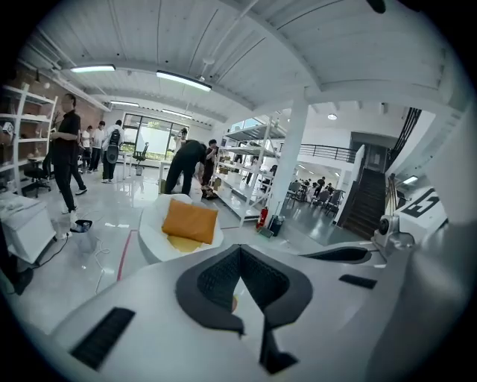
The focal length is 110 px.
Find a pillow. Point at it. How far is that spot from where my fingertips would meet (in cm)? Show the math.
Where the fingertips would meet: at (246, 242), depth ~ 11.0 cm
Pillow: at (189, 220), depth ~ 105.7 cm
Ahead = object depth - fingertip depth = 105.7 - 11.0 = 94.7 cm
Right of the fingertips ~ -49.6 cm
Down from the fingertips ~ 24.7 cm
Total distance = sqrt(ahead**2 + right**2 + down**2) = sqrt(94.7**2 + (-49.6)**2 + 24.7**2) = 109.7 cm
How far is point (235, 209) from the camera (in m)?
2.336
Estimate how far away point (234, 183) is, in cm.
262.9
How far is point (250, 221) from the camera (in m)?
2.301
